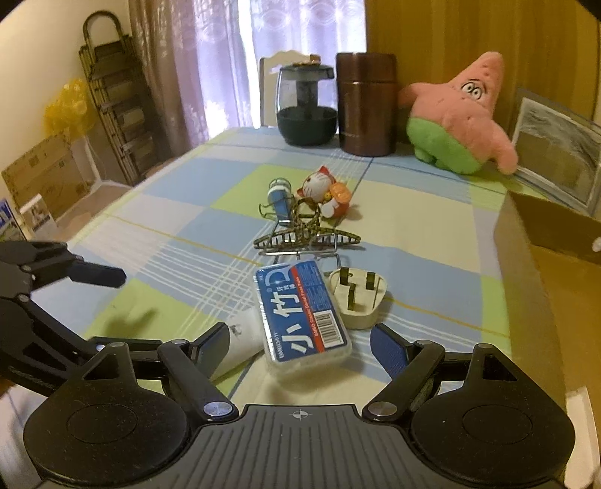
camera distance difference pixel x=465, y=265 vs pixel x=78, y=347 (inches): 6.0
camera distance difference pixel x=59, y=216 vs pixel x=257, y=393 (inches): 32.7
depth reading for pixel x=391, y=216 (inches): 13.1
